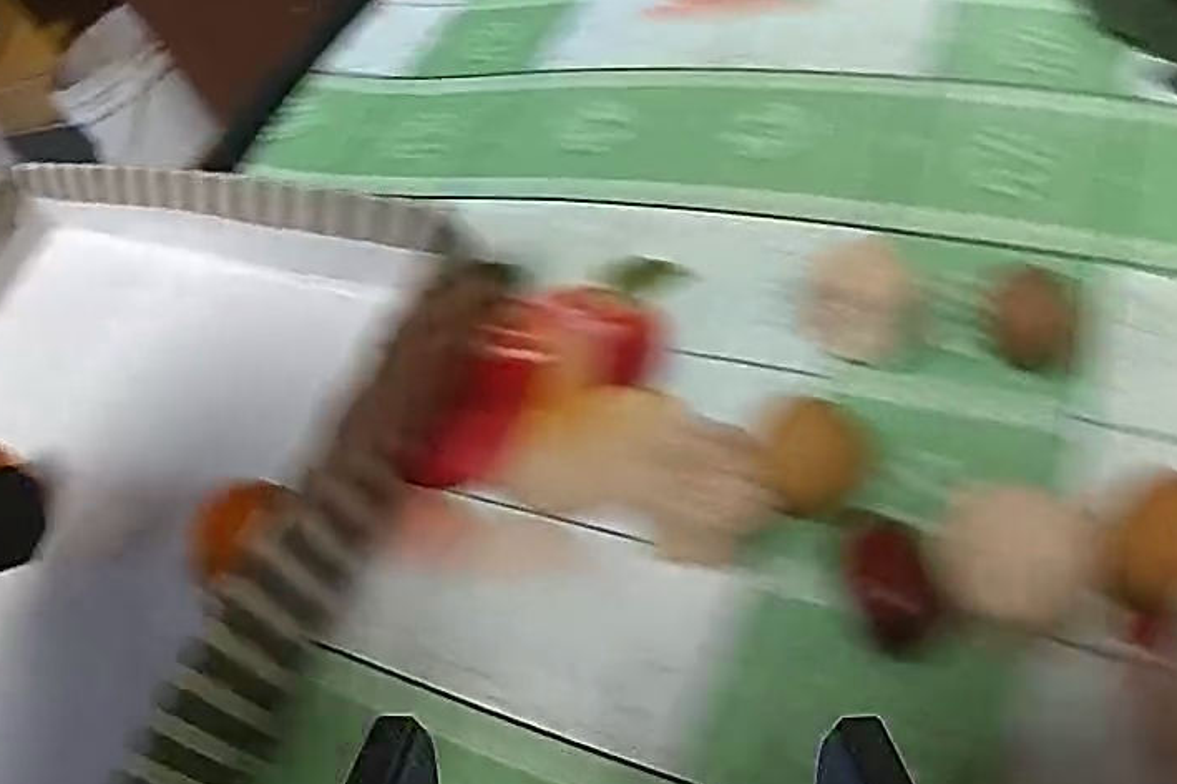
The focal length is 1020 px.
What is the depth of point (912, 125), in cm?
26.0
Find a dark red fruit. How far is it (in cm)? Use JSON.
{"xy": [893, 580], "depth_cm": 17.9}
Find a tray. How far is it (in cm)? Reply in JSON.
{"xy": [138, 339], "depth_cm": 30.9}
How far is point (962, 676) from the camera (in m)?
0.18
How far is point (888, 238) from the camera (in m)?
0.24
